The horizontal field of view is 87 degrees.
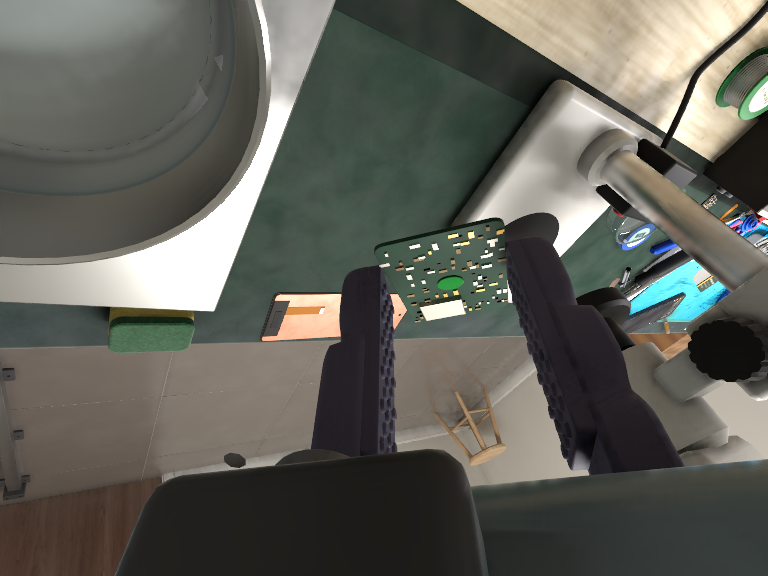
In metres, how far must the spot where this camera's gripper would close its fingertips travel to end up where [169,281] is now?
0.08

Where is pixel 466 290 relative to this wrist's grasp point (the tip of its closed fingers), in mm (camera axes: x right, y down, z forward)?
(25, 2, 11)

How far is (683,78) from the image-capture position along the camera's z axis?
338mm

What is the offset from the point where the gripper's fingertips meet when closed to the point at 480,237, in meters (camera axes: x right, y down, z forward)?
(0.023, -0.012, -0.015)

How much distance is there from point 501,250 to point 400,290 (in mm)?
33

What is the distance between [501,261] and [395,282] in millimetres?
31

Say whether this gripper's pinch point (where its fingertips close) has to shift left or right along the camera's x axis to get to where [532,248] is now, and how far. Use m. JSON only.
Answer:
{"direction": "right", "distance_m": 0.036}

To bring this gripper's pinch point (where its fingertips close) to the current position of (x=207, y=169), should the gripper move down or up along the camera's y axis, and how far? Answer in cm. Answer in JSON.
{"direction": "up", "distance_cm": 3.8}

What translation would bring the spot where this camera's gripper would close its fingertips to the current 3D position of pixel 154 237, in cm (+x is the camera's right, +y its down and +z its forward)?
(-7.5, -1.5, 1.1)

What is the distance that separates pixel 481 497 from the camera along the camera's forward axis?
0.05m

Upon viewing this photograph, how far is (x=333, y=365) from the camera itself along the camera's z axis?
90mm

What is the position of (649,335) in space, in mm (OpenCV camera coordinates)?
(863, 154, 1321)

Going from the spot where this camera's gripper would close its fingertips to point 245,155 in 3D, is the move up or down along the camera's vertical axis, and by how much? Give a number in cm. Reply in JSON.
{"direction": "up", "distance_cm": 3.8}

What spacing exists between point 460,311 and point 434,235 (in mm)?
45

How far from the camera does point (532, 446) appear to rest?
296.1 centimetres

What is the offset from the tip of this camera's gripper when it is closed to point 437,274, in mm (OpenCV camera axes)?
(14, -3, 1)

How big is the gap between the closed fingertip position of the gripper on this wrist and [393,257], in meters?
0.01

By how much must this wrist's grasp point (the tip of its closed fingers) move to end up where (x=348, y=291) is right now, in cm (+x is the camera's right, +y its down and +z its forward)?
(-1.1, 0.2, -1.1)

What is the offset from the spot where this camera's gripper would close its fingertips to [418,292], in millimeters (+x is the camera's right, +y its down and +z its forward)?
(9, 3, 10)

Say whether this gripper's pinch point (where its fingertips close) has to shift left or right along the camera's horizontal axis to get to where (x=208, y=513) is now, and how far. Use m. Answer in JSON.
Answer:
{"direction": "left", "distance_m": 0.017}
